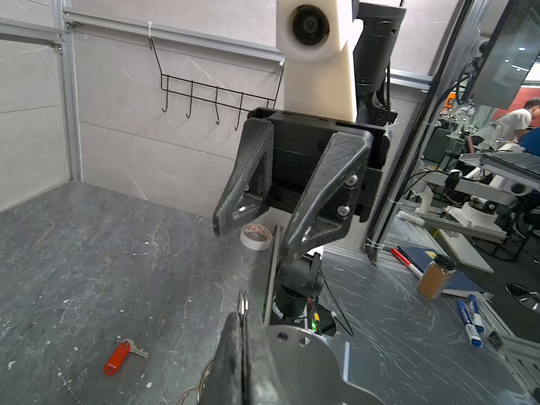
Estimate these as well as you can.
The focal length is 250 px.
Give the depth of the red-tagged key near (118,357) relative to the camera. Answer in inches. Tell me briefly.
15.7 in, roughly.
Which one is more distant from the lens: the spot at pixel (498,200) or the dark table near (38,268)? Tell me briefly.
Looks like the spot at pixel (498,200).
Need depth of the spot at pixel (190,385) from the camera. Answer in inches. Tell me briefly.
Somewhere near 15.9 in.
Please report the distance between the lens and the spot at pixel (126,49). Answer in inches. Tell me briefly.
Close to 26.6 in.
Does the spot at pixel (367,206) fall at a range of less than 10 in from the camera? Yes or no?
yes
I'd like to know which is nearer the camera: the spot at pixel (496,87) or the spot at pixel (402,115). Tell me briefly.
The spot at pixel (496,87), by the look of it.
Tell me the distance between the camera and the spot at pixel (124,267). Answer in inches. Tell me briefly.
Approximately 21.8 in.
